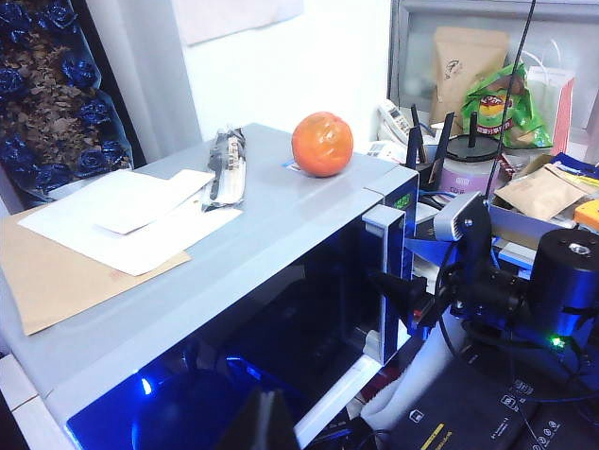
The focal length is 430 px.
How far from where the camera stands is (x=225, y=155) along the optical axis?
585 mm

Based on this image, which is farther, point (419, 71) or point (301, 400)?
point (419, 71)

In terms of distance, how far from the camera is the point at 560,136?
3.152ft

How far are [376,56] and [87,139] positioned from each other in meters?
0.721

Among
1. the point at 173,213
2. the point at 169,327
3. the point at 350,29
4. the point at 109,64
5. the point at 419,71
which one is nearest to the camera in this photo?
the point at 169,327

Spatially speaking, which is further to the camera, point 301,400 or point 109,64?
point 109,64

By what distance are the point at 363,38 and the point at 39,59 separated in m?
0.689

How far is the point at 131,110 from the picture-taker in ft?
2.928

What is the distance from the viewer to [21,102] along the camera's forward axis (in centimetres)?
66.1

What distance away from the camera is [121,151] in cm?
74.6

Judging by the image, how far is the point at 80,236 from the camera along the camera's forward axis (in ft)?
1.509

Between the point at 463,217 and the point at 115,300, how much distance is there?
31.9 centimetres

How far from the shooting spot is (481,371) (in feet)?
2.641

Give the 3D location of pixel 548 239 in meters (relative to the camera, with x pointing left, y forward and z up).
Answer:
(-0.215, 0.368, -0.013)

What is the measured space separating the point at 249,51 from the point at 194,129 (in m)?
0.183

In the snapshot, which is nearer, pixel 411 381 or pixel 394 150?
pixel 411 381

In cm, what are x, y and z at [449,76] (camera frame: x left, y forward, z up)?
(-38.0, 108.4, 37.7)

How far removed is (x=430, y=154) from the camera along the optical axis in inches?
36.62

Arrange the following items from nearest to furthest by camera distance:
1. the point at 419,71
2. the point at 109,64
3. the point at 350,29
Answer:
the point at 109,64, the point at 350,29, the point at 419,71

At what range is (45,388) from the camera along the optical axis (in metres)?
0.302

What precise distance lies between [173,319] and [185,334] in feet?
0.068

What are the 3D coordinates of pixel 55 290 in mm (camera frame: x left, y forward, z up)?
(218, 390, -59)

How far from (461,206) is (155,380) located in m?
0.303
